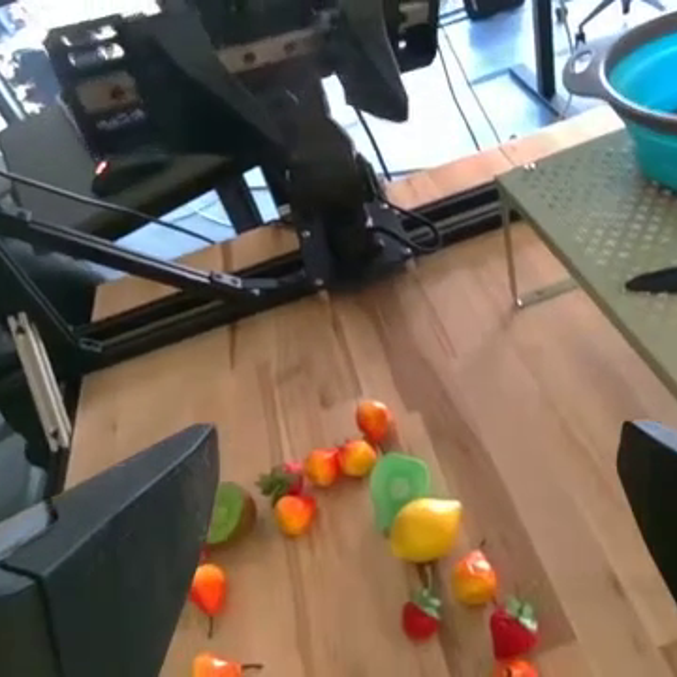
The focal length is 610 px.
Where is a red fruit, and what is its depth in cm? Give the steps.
Location: (422, 610)
Edge pixels: (405, 633), (438, 600)
Span in pixels = √((438 − 405)² + (633 − 600)²) = 47 px
Real span ≈ 3.3 cm
Distance from the camera = focal length × real span ÷ span in pixels = 610 × 3.3 ÷ 47 = 42.8 cm
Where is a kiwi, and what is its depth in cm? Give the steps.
Location: (234, 516)
Edge pixels: (227, 544), (240, 487)
Span in pixels = √((240 − 227)² + (544 − 487)²) = 58 px
Real span ≈ 4.6 cm
Distance from the camera = focal length × real span ÷ span in pixels = 610 × 4.6 ÷ 58 = 48.4 cm
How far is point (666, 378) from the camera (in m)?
0.351
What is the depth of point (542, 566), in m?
0.439
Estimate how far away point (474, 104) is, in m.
2.799
